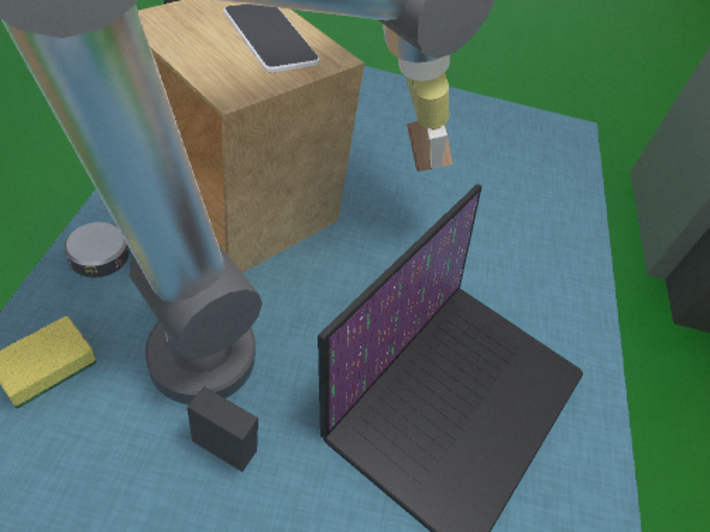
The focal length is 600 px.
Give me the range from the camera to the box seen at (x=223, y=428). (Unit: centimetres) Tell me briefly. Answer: About 65.9cm.
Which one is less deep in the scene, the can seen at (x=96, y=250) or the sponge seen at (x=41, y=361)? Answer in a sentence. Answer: Pretty sure it's the sponge.
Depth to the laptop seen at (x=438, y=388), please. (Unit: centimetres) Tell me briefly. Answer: 82.0cm, roughly.
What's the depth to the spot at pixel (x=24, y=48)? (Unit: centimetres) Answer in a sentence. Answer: I'd say 37.5cm.
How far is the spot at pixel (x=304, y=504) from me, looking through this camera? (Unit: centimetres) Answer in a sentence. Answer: The camera is 71.1cm from the spot at pixel (x=304, y=504).
